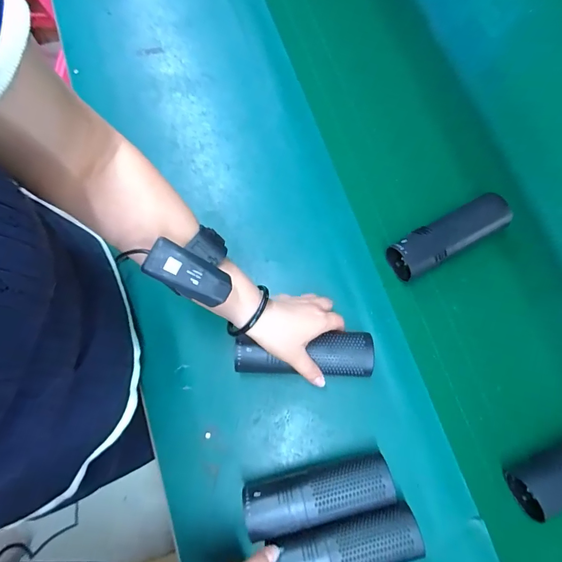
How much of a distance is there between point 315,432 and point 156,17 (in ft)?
2.31

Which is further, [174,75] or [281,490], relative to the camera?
[174,75]

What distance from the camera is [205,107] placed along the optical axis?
582 millimetres

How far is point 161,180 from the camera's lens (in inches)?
12.96

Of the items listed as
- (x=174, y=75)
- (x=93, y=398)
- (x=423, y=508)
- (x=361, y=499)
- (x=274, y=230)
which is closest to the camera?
(x=93, y=398)

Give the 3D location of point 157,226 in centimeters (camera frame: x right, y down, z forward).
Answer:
(-11.0, -4.9, 32.6)

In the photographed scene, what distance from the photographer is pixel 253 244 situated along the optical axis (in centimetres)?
53.6

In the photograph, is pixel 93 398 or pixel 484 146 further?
pixel 484 146

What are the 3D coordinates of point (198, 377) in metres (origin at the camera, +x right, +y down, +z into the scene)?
(-0.107, 0.125, 0.477)

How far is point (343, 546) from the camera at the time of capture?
38.2 centimetres

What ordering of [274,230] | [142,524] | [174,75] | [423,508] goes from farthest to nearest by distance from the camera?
[142,524] → [174,75] → [274,230] → [423,508]

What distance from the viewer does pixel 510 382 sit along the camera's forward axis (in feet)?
1.60

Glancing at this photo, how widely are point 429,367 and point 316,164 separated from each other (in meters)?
0.34

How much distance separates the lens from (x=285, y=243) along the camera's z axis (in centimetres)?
53.8

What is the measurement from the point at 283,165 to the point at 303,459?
410 millimetres

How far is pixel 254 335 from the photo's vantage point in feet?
1.24

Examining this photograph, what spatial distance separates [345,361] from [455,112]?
17.62 inches

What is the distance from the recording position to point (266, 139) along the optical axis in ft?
1.87

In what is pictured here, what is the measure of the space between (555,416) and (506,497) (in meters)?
0.12

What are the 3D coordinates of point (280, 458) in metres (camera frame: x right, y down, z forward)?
(-0.001, 0.217, 0.450)

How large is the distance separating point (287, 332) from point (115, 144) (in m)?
0.23

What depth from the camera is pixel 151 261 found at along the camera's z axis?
0.29 metres

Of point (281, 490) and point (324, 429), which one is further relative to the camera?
point (324, 429)
